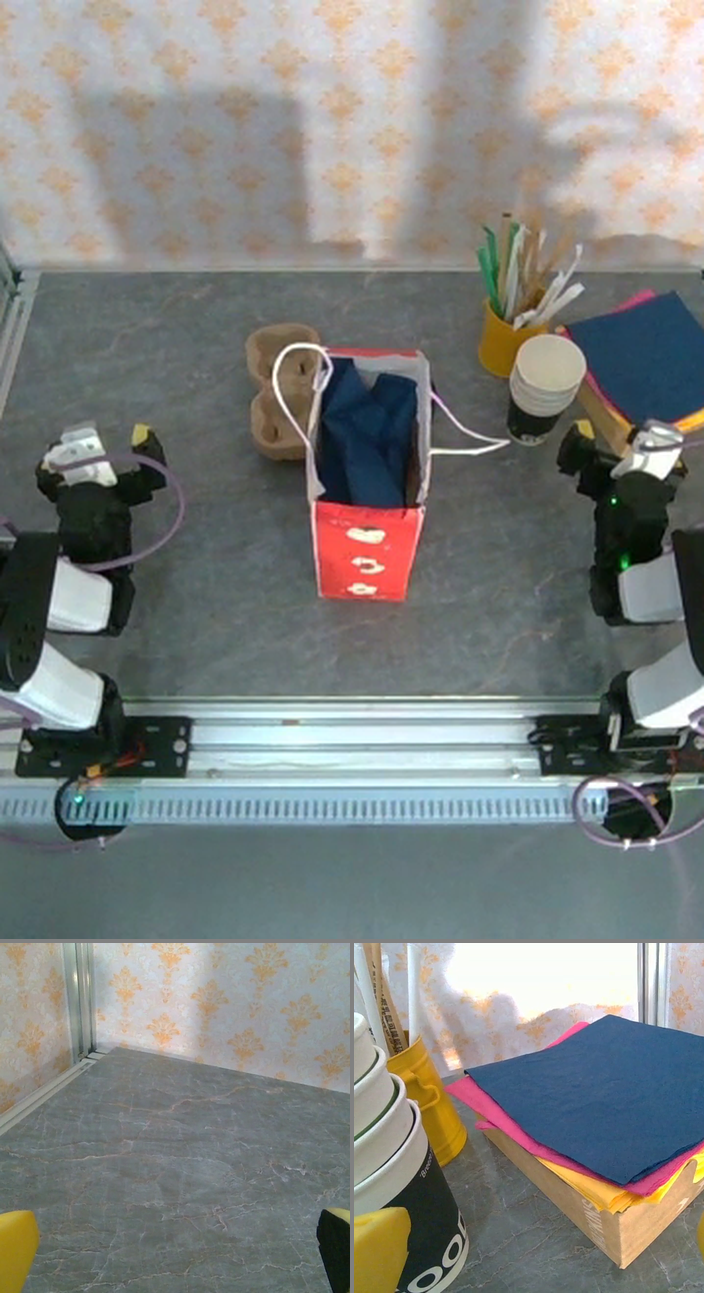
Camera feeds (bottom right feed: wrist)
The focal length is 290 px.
Sideways distance, fingertips to the cups located at column 386, row 1184?
Answer: left: 2.9 in
What's the forward offset of the cups located at column 386, row 1184 from the fingertips along the tool axis?
Answer: 1.2 in
